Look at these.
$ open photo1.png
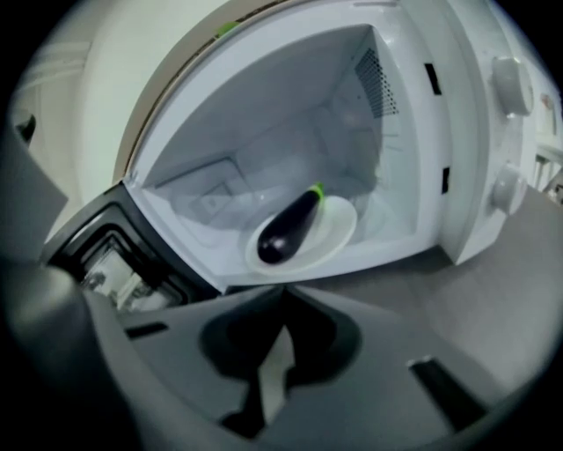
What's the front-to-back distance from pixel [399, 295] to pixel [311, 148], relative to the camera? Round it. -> 0.19 m.
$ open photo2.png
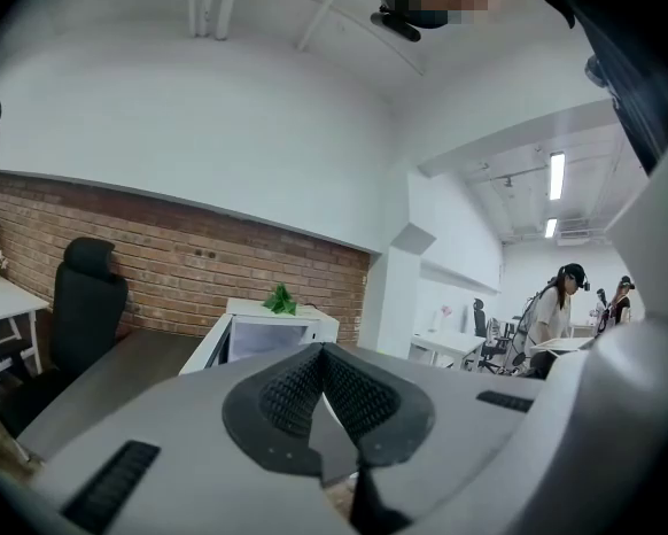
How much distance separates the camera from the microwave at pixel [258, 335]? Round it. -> 0.78 m.
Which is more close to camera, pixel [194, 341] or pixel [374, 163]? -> Pixel [194, 341].
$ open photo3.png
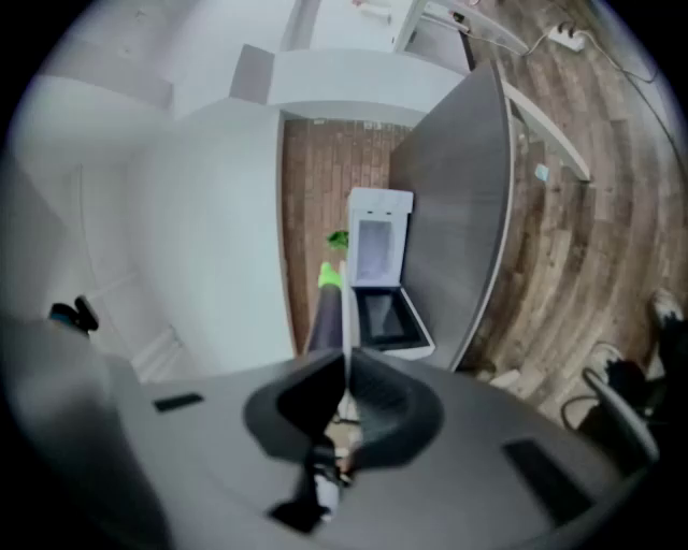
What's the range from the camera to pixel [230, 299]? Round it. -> 1.01 m.
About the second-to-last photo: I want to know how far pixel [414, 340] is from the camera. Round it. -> 1.41 m.
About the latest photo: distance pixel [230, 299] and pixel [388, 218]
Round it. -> 1.15 m.
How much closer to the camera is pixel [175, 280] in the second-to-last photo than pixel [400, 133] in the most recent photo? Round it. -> 0.13 m.
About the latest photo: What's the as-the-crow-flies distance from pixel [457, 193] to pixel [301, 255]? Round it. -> 0.91 m.
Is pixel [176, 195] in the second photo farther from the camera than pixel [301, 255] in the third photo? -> No.
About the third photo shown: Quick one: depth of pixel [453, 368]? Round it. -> 0.37 m.
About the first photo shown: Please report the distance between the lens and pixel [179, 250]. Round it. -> 0.16 m.
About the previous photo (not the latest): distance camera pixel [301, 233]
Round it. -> 1.01 m.
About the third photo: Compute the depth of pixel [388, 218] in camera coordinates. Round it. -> 0.62 m.
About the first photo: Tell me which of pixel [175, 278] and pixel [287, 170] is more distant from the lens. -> Pixel [287, 170].
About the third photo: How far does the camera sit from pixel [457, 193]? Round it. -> 0.34 m.
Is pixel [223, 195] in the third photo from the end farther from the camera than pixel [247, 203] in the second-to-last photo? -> No.
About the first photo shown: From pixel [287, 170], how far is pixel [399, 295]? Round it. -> 0.34 m.
